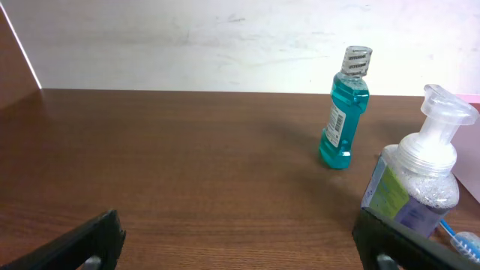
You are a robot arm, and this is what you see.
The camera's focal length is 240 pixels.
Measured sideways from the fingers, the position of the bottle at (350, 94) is 143mm to the right.
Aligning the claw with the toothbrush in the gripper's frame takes 245mm to the right and 146mm down.
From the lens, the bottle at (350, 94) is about 314mm away.
